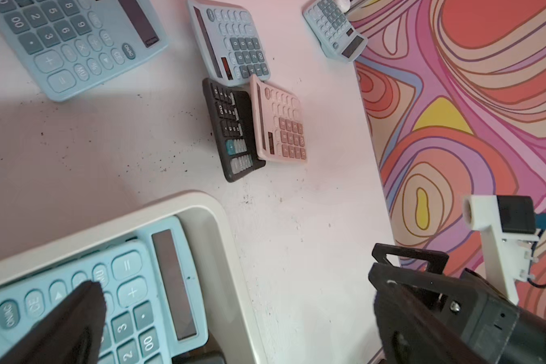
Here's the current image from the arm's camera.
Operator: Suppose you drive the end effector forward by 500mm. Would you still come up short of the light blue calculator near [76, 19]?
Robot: no
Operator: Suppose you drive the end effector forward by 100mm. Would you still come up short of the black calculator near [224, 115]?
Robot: yes
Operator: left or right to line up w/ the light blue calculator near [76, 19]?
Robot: left
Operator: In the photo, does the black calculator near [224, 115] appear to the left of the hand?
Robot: yes
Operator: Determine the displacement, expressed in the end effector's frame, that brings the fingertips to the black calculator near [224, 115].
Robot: 36mm left, 32mm down, 247mm forward
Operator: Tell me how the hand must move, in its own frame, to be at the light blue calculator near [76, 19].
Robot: 195mm left, 68mm up, 261mm forward
